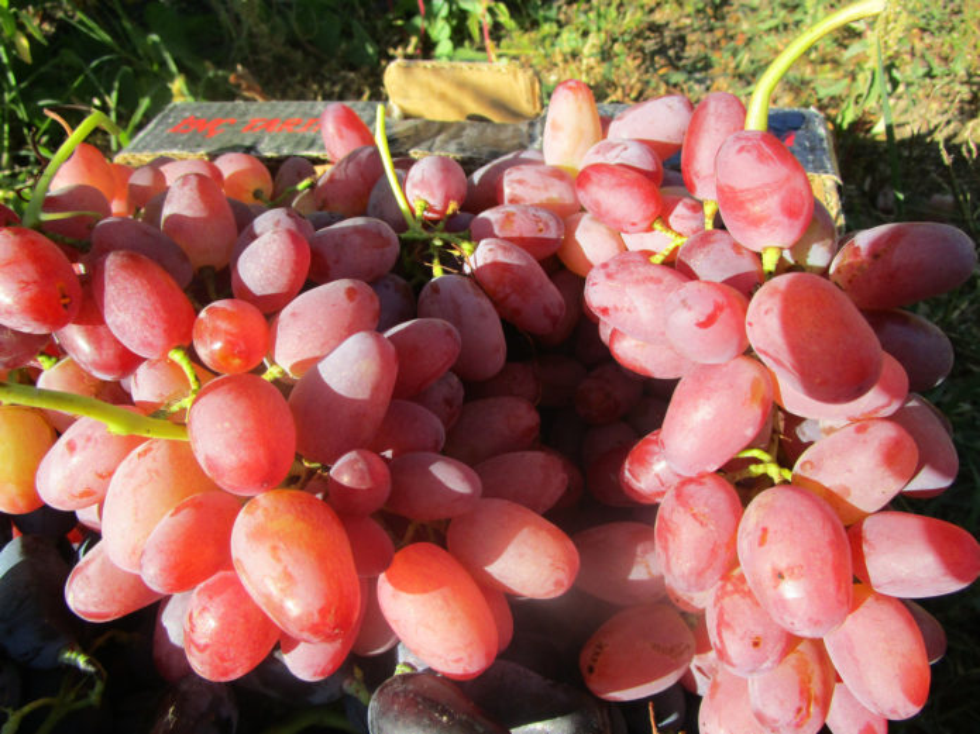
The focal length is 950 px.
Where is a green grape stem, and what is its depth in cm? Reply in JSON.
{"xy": [391, 168], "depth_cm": 25.1}
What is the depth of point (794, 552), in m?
0.177
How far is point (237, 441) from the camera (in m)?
0.173
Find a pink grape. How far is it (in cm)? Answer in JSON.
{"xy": [298, 564], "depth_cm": 17.1}
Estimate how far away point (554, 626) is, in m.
0.226
